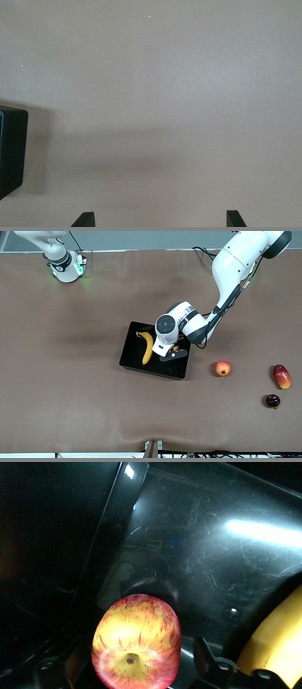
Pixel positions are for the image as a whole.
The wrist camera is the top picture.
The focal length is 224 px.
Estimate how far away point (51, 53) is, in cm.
59.2
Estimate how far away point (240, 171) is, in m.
0.63
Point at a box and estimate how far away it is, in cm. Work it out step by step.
Pixel: (7, 150)
Edges: (9, 107), (9, 193)
Span in pixels = 193 − 107 = 86 px
Physical span ≈ 22.8 cm
Distance = focal length × physical span ÷ span in pixels = 224 × 22.8 ÷ 86 = 59.4 cm
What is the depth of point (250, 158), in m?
0.62
